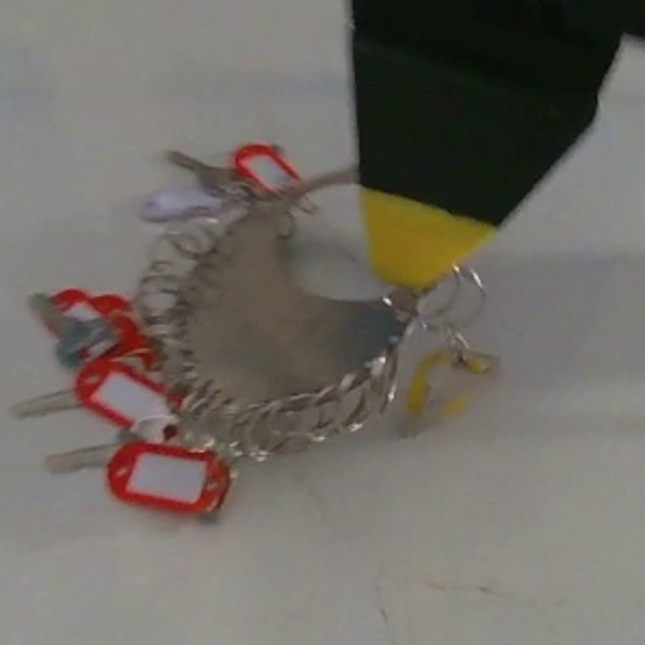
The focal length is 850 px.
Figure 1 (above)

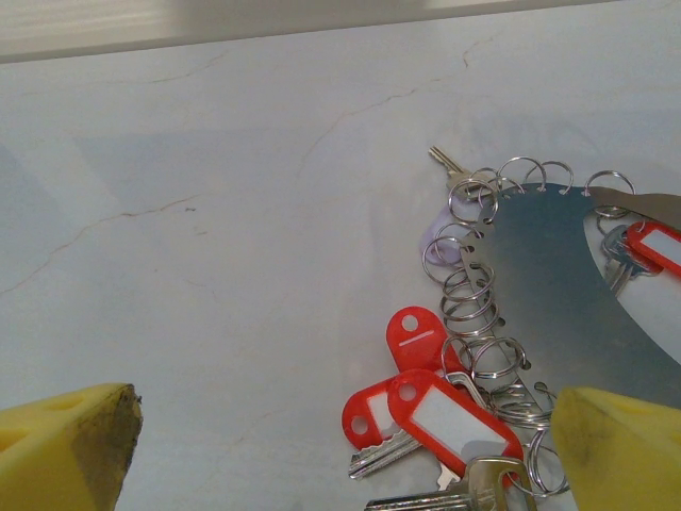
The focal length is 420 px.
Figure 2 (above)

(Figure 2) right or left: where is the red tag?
right

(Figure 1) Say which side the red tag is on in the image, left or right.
left

